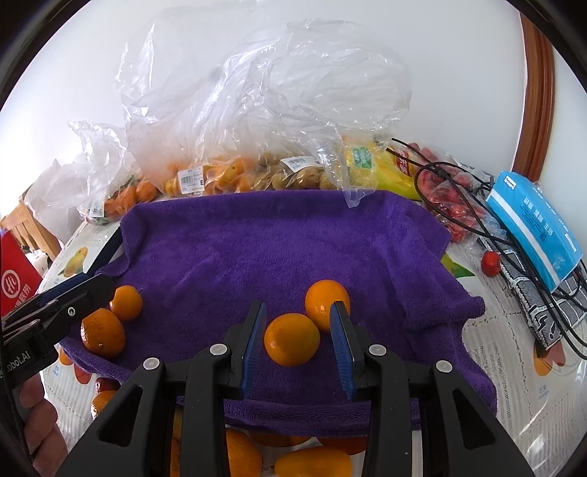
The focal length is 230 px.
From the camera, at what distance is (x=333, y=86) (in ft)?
0.595

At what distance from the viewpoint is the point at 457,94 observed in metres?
0.257

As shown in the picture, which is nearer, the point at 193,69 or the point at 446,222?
the point at 193,69

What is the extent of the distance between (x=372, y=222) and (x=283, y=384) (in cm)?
17.4

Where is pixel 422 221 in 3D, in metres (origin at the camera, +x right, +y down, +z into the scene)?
(0.125, -0.028, 0.201)

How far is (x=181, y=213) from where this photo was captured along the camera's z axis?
9.71 inches

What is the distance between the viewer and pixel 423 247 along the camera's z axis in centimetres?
16.2

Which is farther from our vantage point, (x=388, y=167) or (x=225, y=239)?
(x=388, y=167)

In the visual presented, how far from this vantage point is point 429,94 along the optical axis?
0.894 feet

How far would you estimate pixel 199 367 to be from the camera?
0.205 feet

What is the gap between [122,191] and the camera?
0.288 m

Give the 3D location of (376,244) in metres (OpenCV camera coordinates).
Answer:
(0.076, -0.005, 0.209)

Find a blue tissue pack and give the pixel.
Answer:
[532, 231]

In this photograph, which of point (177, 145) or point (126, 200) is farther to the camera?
point (126, 200)

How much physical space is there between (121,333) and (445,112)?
1.780ft

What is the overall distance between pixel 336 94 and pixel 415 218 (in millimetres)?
148

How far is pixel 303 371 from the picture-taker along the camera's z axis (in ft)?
0.440

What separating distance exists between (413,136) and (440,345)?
0.367 m
